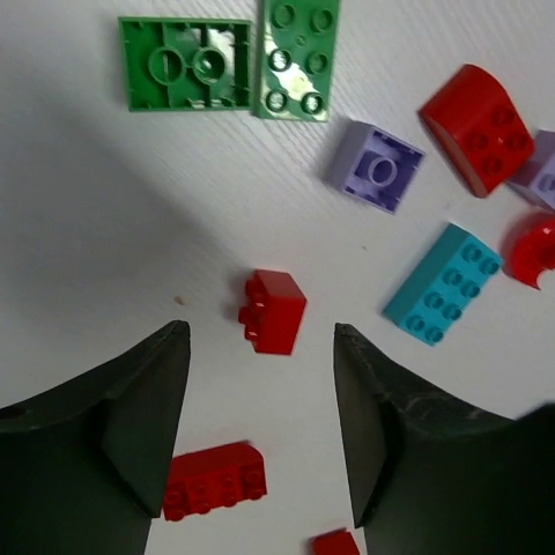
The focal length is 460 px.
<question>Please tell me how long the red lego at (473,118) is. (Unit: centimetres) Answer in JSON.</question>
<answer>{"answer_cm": 6}</answer>
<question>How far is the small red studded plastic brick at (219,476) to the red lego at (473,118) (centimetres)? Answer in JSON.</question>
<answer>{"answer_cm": 24}</answer>
